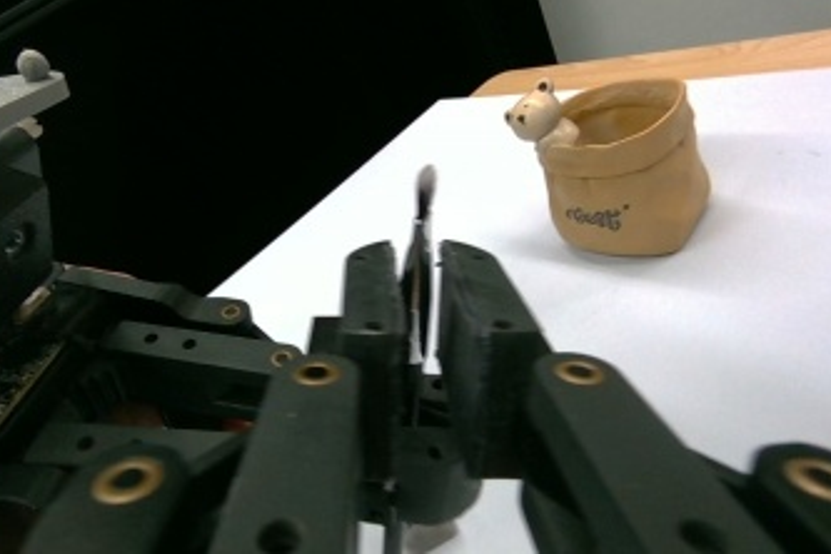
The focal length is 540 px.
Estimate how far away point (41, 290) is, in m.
0.14
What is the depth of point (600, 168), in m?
0.27
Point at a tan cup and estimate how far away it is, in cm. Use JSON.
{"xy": [627, 178], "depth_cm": 26.9}
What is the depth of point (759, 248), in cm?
26.6
